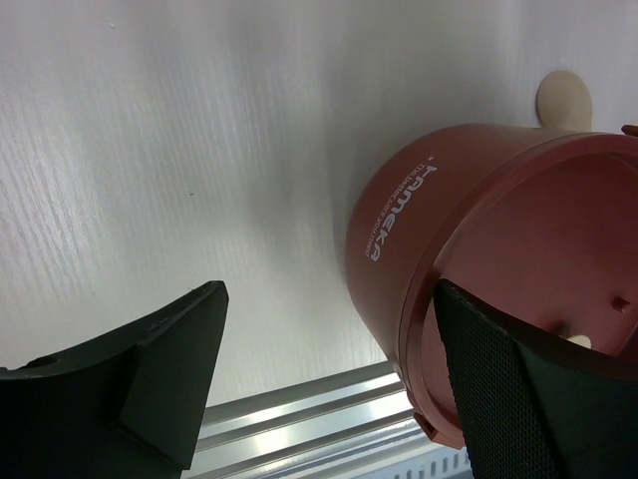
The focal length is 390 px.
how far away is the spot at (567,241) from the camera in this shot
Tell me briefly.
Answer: The spot at (567,241) sits about 16.7 centimetres away.
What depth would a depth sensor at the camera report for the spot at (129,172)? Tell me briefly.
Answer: Looks like 18.8 centimetres.
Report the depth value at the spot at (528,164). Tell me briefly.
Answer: It's roughly 13.2 centimetres from the lens.
